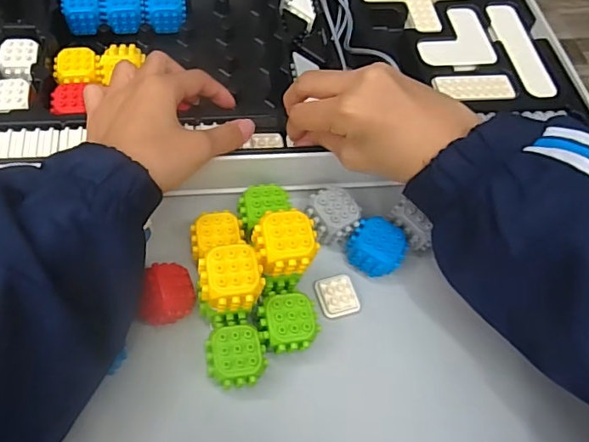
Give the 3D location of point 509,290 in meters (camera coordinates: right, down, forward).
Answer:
(0.117, 0.037, 0.305)

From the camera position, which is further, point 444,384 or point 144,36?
point 144,36

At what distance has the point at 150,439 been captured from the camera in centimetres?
31.5

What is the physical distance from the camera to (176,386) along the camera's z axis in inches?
12.97

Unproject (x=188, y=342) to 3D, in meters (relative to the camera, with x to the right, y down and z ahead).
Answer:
(-0.075, 0.082, 0.340)

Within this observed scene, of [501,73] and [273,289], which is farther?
[501,73]

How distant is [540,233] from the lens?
276mm

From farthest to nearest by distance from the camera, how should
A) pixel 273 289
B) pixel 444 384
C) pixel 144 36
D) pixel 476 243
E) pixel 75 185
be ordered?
1. pixel 144 36
2. pixel 444 384
3. pixel 273 289
4. pixel 476 243
5. pixel 75 185

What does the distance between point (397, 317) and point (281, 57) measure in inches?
8.81

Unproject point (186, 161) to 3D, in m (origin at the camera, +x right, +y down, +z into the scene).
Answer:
(-0.069, -0.037, 0.300)

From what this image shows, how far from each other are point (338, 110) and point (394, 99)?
0.033m

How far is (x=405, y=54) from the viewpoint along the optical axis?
0.441 m

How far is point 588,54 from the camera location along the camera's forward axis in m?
1.519

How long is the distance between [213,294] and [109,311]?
0.192 ft

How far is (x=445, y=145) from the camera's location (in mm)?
300

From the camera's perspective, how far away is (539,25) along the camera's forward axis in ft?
1.568

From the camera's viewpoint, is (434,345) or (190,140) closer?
(190,140)

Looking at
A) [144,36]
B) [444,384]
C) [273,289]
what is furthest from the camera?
[144,36]

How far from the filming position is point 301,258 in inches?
12.05

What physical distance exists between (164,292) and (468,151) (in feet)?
0.659

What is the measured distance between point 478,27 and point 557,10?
1461 millimetres

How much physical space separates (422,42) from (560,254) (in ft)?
0.789

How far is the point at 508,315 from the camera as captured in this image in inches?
12.59
